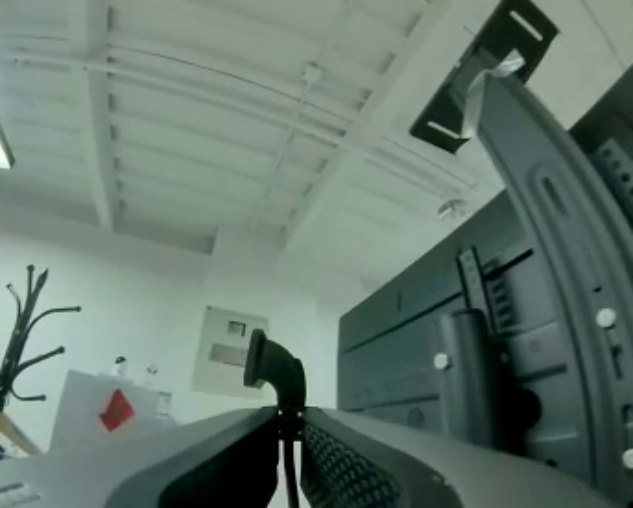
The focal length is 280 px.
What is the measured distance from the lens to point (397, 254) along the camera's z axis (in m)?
2.621

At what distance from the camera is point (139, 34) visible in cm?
101.5

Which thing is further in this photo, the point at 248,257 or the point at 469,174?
the point at 248,257

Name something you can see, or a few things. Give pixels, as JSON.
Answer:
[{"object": "angled plug", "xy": [274, 364]}]

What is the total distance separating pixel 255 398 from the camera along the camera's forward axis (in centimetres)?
161.2

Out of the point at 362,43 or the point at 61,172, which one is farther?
the point at 61,172

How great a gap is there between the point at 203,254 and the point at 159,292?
1.658 feet

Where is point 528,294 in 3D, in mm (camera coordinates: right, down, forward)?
(206, 36, 234)

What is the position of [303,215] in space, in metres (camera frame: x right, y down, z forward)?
(-0.091, -0.282, 1.996)

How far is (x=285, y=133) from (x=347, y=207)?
76.2 cm

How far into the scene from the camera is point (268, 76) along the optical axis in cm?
129.2

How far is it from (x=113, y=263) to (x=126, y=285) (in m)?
0.224

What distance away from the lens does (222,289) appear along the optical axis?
1907 millimetres

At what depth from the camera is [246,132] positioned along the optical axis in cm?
156.5

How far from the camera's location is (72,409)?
0.832m

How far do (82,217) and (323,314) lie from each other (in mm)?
2257

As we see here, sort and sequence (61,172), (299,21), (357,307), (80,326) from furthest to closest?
(61,172) > (80,326) > (299,21) > (357,307)

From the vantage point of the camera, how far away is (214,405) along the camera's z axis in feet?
4.845
